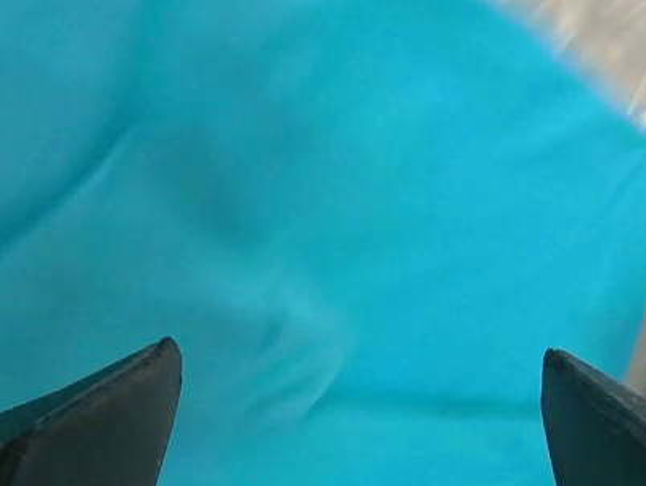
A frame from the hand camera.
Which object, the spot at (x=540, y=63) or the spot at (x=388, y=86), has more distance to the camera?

The spot at (x=540, y=63).

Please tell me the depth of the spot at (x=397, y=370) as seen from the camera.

About 14.4in.

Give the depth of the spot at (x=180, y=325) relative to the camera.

About 10.7in.

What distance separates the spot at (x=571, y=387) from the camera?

About 4.7in.

